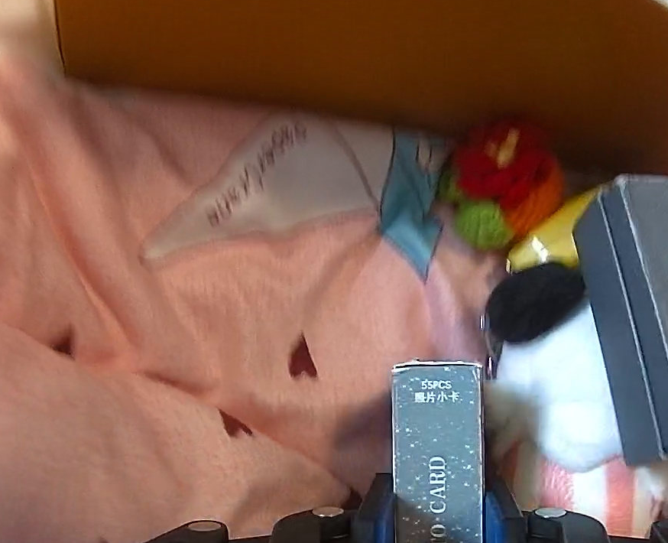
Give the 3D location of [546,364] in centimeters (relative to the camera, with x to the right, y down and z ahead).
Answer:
(6.2, 2.7, 15.9)

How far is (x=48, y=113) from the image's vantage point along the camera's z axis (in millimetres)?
148

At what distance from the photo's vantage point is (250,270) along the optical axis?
179mm

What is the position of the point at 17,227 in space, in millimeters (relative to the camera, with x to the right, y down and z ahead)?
(-82, -14, 131)

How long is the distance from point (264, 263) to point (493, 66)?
9.4cm

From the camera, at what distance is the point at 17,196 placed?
0.434 ft

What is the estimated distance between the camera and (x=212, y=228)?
0.576ft

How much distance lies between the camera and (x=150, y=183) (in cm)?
17.0

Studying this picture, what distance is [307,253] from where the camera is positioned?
18.8 centimetres

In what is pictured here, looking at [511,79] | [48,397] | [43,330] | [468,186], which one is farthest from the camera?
[468,186]

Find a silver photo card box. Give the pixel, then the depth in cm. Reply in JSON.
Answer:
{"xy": [438, 492], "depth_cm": 12.5}

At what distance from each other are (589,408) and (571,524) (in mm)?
65

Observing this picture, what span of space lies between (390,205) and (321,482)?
9.8cm

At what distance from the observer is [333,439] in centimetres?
17.6

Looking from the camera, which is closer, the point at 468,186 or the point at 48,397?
the point at 48,397

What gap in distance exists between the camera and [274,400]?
0.562 ft

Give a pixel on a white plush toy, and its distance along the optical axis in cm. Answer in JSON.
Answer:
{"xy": [564, 408], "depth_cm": 15.1}

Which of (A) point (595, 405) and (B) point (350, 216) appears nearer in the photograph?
(A) point (595, 405)

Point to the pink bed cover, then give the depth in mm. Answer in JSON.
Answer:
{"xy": [22, 300], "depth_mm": 134}

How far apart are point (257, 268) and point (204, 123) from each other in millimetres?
51
